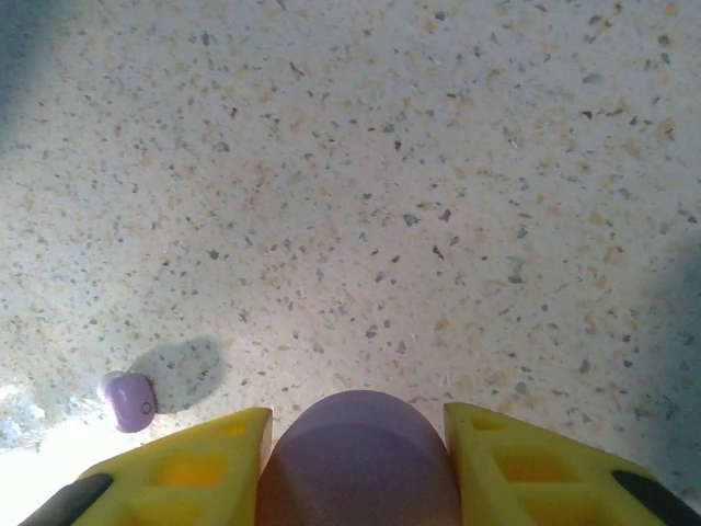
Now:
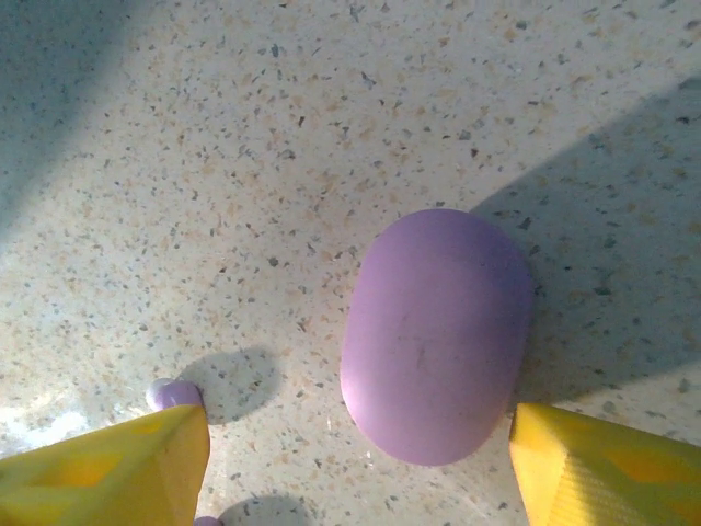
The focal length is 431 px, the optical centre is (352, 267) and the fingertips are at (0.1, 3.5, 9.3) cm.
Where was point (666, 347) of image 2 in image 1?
[570, 331]
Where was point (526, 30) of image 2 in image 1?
[444, 21]
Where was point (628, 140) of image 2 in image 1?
[538, 134]
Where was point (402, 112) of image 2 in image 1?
[329, 104]
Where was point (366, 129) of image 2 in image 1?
[296, 121]
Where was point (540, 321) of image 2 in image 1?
[460, 309]
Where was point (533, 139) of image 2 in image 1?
[452, 132]
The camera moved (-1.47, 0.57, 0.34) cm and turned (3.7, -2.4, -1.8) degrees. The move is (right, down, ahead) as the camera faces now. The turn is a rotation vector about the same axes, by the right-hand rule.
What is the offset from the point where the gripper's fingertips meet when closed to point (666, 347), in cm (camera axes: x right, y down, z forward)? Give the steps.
Match in image 1: (570, 331)
Lens distortion: small
Without the rotation = (570, 331) rotated by (-3.7, 2.4, 1.8) degrees = (593, 369)
Disparity in x = 593 - 666 = -73 px
Pixels from centre = 593 - 352 = 241 px
Depth = (focal length · move right - pixels from centre · move ahead) / disparity = (431 · (-1.47) - 241 · 0.34) / (-73) = (-633.57 - 81.94) / (-73) = -715.51 / (-73) = 9.8 cm
Right of the camera ≈ 7.3 cm
Down from the camera ≈ 1.9 cm
Offset = (right, down, depth) - fingertips = (7.3, 1.9, 9.8) - (0.1, 3.5, 9.3) = (7.2, -1.6, 0.5) cm
Between the fingers? no
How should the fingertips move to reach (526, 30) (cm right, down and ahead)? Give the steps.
Match in image 1: (444, 21)
Lens distortion: small
Without the rotation = (444, 21) rotated by (-3.7, 2.4, 1.8) degrees = (467, 58)
Disparity in x = 467 - 526 = -59 px
Pixels from centre = 467 - 352 = 115 px
Depth = (focal length · move right - pixels from centre · move ahead) / disparity = (431 · (-1.47) - 115 · 0.34) / (-59) = (-633.57 - 39.1) / (-59) = -672.67 / (-59) = 11.4 cm
Right of the camera ≈ 4.7 cm
Down from the camera ≈ -6.4 cm
Offset = (right, down, depth) - fingertips = (4.7, -6.4, 11.4) - (0.1, 3.5, 9.3) = (4.6, -9.9, 2.1) cm
Between the fingers? no
